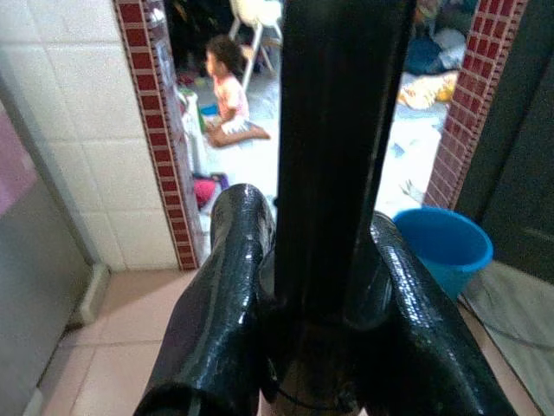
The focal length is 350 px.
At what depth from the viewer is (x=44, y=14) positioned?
77.5 cm

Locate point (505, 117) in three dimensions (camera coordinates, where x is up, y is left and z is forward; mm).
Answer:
(255, -643, 998)

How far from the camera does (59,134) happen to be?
945 mm

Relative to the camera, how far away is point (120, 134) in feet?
3.104

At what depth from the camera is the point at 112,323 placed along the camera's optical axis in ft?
3.500

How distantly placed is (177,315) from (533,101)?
119.1cm

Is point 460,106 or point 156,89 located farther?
point 460,106

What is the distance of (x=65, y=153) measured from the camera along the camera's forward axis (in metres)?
0.978

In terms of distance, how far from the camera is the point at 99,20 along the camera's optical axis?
78.2 cm

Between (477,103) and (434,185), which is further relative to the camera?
(434,185)

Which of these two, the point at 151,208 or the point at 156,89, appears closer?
the point at 156,89

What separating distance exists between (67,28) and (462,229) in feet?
3.776

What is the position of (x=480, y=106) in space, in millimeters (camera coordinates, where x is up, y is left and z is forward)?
(288, -575, 1001)

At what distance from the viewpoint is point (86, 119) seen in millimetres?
921

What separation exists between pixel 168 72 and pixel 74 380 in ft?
2.793

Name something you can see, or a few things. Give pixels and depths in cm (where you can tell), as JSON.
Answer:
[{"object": "person", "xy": [226, 101]}, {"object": "red-brick doorpost", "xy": [143, 94], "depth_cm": 87.8}]

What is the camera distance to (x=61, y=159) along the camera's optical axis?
988 mm

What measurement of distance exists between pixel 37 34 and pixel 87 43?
0.107 meters
